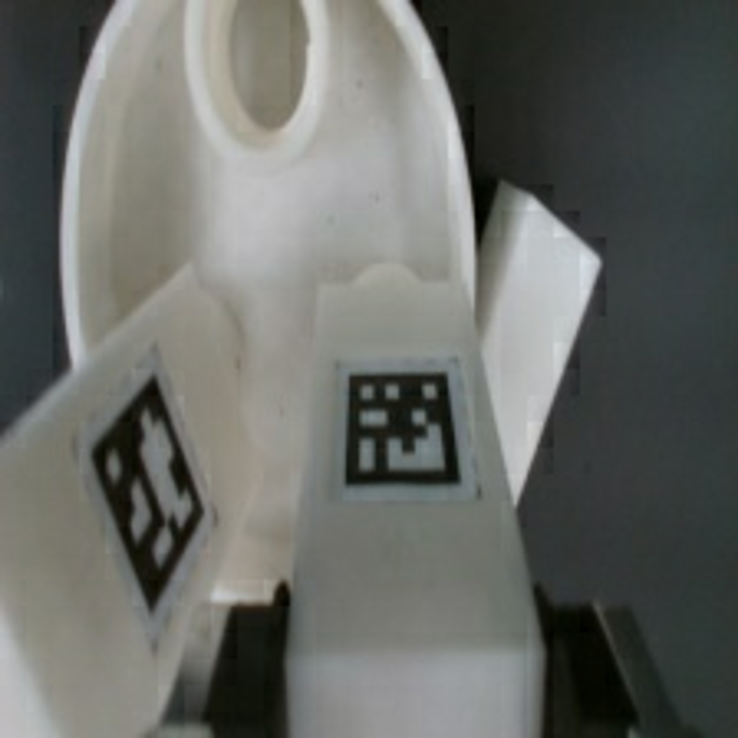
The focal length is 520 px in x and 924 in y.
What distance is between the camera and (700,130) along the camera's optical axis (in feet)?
0.513

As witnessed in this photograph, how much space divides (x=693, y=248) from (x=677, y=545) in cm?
5.7

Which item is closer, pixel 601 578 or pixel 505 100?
pixel 505 100

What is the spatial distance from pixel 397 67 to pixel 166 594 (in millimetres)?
93

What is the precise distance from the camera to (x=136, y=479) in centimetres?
10.2

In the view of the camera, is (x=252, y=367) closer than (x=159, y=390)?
No

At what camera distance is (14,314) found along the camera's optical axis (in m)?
0.159

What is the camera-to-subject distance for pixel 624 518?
0.573 feet

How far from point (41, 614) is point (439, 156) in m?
0.108

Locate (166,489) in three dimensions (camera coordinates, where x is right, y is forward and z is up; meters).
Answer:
(-0.043, 0.108, -0.015)

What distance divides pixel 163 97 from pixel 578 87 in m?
0.118

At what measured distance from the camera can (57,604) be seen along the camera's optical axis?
0.082m

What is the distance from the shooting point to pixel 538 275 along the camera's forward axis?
0.130m

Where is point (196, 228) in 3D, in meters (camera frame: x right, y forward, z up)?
(-0.051, 0.149, 0.021)

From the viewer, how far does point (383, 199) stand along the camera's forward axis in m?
0.148

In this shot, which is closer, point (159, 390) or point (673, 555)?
point (159, 390)

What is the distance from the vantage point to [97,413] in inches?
3.80
